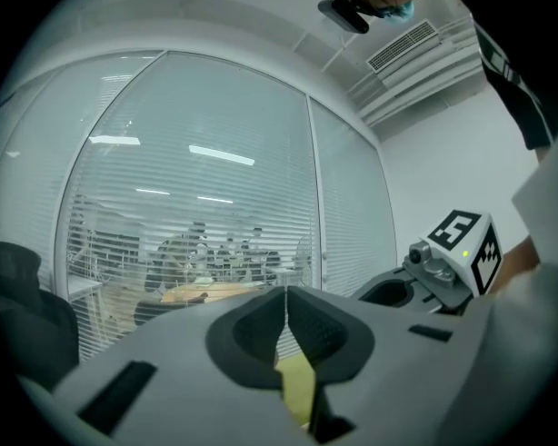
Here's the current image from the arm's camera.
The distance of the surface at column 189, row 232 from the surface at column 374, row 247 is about 42 inches.
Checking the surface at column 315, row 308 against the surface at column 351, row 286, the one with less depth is the surface at column 315, row 308.
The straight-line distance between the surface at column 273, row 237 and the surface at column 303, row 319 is 17 inches.
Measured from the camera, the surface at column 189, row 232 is 15 inches away.
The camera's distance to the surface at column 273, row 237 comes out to 20 inches.
